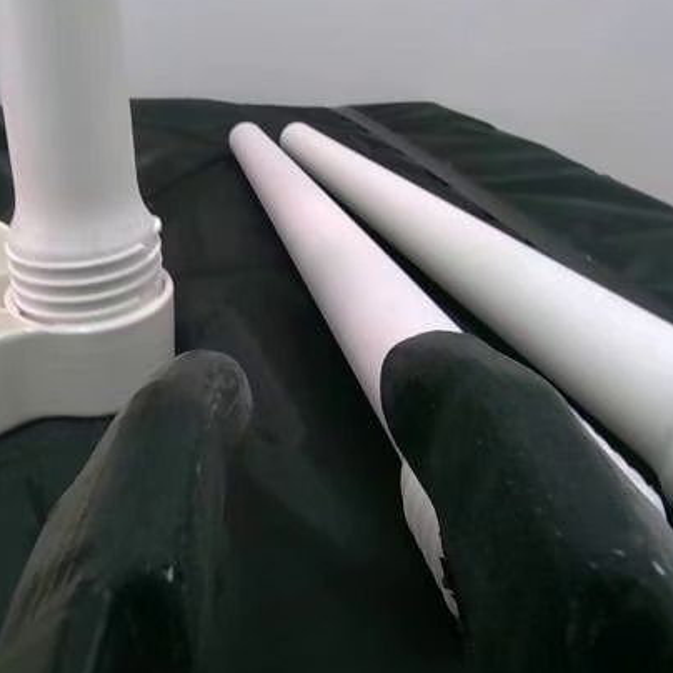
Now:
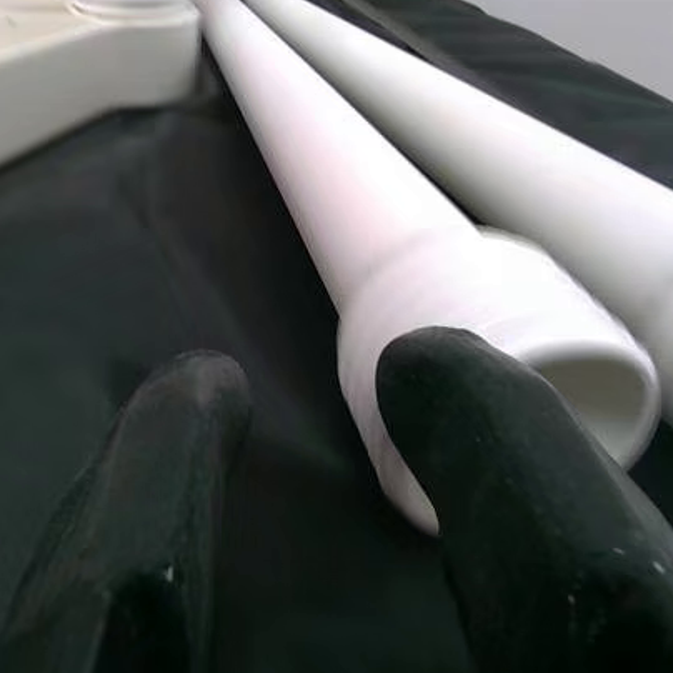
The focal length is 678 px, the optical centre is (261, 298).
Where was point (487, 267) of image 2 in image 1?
hidden
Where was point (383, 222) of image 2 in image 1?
hidden
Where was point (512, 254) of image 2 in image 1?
hidden
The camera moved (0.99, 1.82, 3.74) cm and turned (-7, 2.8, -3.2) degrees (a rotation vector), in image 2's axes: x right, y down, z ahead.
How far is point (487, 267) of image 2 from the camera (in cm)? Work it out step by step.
In image 1: hidden, so can't triangulate
Depth ≈ 11.0 cm
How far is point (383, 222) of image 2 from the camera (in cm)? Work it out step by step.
In image 1: hidden, so can't triangulate
Depth ≈ 13.7 cm
